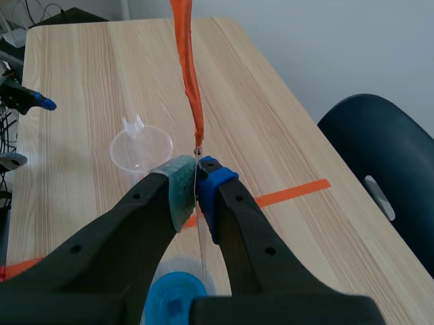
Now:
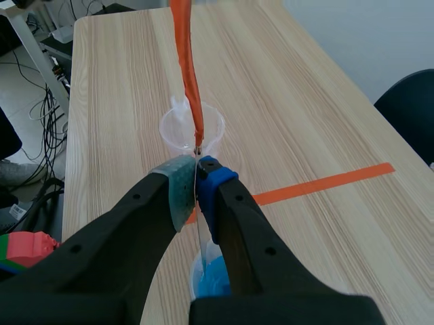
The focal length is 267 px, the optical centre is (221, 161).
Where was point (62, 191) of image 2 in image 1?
[10, 208]
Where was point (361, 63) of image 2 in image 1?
[314, 79]
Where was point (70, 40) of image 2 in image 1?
[23, 47]
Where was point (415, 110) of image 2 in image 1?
[351, 129]
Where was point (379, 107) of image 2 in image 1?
[321, 127]
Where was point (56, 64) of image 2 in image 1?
[8, 69]
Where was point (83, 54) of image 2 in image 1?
[35, 66]
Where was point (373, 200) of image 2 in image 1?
[311, 213]
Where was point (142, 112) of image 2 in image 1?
[96, 129]
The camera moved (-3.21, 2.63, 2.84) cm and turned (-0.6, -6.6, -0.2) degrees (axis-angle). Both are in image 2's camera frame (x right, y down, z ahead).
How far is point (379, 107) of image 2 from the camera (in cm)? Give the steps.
Match in image 1: (321, 127)
Lens distortion: small
Without the rotation = (321, 127) rotated by (0.6, 6.6, 0.2) degrees = (358, 123)
Shift in x = 358 - 379 = -21 px
Pixels from centre = 358 - 221 = 137 px
Depth = (focal length * move right - pixels from centre * move ahead) / shift = (267 * (-3.21) - 137 * 2.84) / (-21) = (-857.07 - 389.08) / (-21) = -1246.15 / (-21) = 59.3 cm
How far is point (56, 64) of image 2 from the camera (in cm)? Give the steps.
Match in image 1: (8, 69)
Lens distortion: small
Without the rotation = (8, 69) rotated by (0.6, 6.6, 0.2) degrees = (54, 73)
Shift in y = 73 - 64 = 9 px, too small to triangulate
Depth: about 117.4 cm
